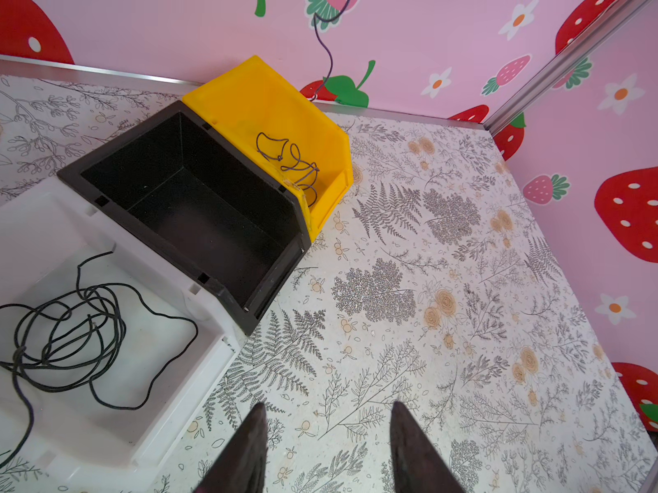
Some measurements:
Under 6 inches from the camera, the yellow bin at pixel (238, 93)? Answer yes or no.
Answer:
No.
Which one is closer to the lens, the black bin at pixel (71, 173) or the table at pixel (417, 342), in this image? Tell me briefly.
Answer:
The black bin sits closer.
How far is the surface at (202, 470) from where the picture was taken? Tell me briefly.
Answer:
Close to 9.1 inches.
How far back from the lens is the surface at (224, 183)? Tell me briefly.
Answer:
About 12.2 inches from the camera.
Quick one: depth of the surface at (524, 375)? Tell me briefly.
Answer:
I'd estimate 17.0 inches.
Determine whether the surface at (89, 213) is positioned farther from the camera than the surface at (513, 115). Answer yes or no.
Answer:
No.
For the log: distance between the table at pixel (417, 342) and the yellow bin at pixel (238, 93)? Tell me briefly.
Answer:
~14.5 inches
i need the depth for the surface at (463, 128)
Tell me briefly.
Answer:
About 25.7 inches from the camera.
